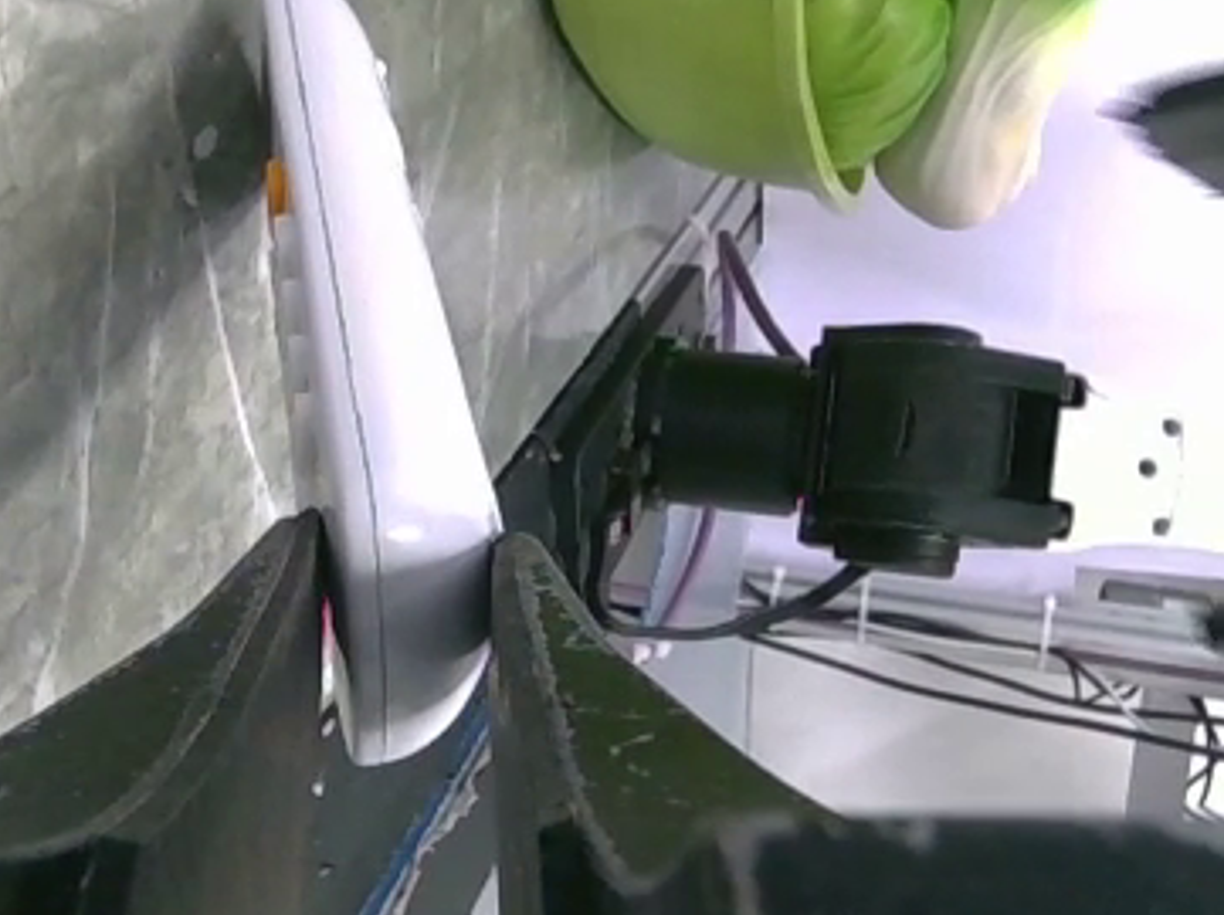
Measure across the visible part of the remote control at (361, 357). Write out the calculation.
Physical span ≈ 2.0 cm
Edge pixels: (285, 367), (454, 347)
Span in pixels = √((454 − 285)² + (367 − 347)²) = 170 px
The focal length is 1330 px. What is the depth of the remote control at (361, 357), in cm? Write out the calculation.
Distance from the camera = focal length × physical span / span in pixels = 1330 × 2.0 / 170 = 15.6 cm
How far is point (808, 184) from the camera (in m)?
0.436
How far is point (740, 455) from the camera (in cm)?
49.4
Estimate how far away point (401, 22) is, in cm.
30.7
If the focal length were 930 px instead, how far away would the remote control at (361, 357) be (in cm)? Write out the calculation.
Distance from the camera = focal length × physical span / span in pixels = 930 × 2.0 / 170 = 10.9 cm
